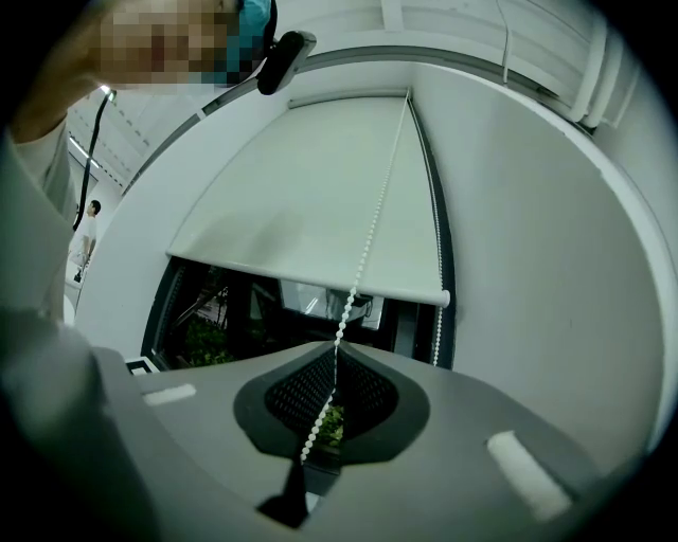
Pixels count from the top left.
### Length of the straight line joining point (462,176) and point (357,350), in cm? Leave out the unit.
30.2

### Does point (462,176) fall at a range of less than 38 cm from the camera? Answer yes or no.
yes

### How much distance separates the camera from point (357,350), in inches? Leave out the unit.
3.5

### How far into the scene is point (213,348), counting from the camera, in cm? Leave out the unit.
67.0

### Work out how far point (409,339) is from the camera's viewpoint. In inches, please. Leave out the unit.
9.2

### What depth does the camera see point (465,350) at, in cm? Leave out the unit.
15.7

